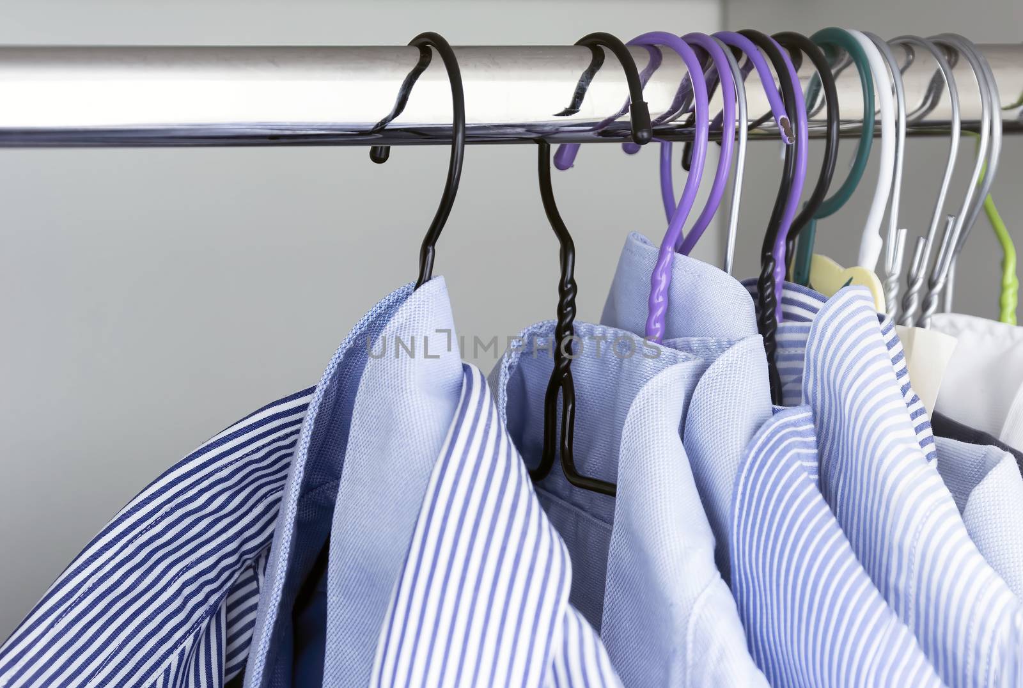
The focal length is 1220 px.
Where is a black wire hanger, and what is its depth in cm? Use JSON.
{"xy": [571, 287], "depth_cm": 49.4}
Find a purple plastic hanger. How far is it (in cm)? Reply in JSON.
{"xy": [690, 181], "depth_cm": 47.2}
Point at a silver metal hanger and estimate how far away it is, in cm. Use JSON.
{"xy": [946, 179], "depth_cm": 53.2}
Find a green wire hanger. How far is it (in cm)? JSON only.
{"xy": [864, 146], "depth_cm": 52.3}
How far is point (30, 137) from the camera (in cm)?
44.5
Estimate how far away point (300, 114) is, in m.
0.459
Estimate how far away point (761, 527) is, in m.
0.432
